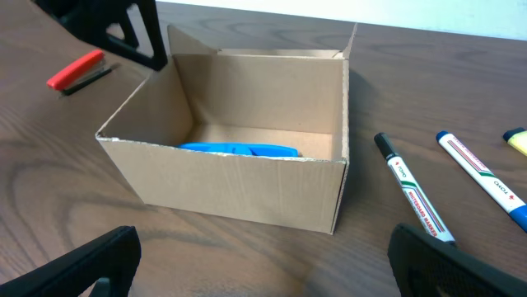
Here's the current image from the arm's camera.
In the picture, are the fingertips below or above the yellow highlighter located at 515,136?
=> below
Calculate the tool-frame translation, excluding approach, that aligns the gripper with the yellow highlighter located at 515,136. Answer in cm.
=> right 26.9 centimetres / down 3.5 centimetres
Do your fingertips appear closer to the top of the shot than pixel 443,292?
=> yes
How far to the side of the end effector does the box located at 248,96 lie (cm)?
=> left 1.6 centimetres
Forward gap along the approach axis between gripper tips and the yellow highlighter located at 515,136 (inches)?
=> 7.5 inches
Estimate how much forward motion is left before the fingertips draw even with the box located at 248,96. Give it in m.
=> 0.231 metres
